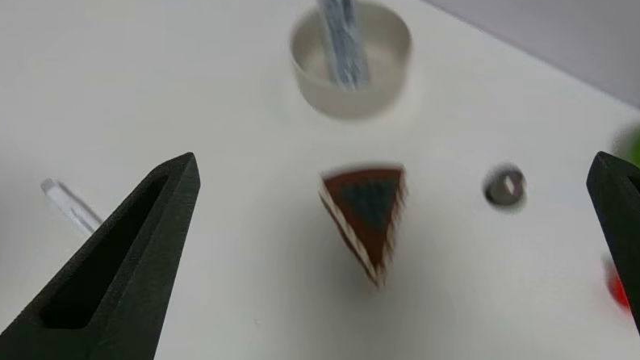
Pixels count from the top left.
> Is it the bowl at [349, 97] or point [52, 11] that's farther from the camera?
Point [52, 11].
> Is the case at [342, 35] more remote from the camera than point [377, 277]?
Yep.
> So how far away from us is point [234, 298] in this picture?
~0.427 m.
